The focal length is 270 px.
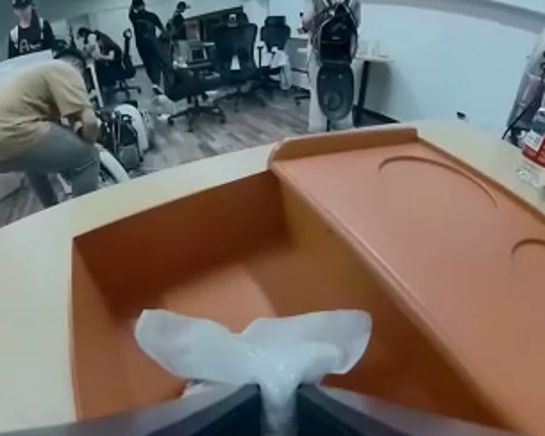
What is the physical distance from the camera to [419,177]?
0.169 meters

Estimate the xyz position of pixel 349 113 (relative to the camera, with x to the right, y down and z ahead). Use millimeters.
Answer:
(648, -902, 2218)

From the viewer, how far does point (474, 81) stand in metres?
2.087

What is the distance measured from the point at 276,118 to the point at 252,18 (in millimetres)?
2858

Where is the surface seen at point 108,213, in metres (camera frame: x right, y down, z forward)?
(-0.187, -0.009, 0.281)

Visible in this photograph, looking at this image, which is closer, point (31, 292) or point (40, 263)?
point (31, 292)

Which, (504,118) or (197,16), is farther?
(197,16)

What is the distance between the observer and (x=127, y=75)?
3904mm

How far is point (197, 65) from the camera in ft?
8.654

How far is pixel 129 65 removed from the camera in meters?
3.882

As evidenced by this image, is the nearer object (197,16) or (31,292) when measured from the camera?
(31,292)

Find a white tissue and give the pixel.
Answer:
[256, 351]

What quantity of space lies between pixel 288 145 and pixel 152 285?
5.38 inches

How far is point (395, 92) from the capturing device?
2.867 m

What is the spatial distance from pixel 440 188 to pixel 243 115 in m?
3.259

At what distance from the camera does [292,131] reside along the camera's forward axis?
2756 millimetres

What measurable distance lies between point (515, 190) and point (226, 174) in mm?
433

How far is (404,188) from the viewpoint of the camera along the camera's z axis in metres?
0.157

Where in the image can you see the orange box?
(485, 288)
